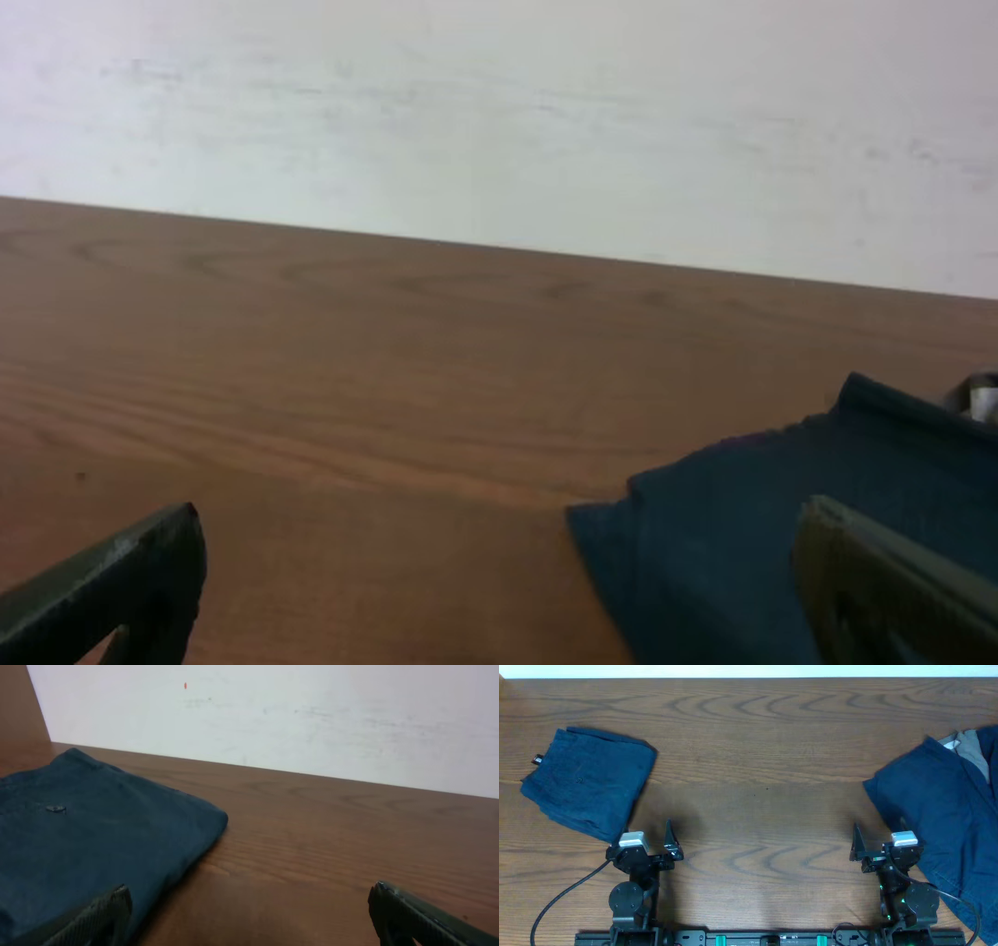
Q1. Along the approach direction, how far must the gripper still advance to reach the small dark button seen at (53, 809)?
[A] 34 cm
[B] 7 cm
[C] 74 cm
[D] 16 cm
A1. D

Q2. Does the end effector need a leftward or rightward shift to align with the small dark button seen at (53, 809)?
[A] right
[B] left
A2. B

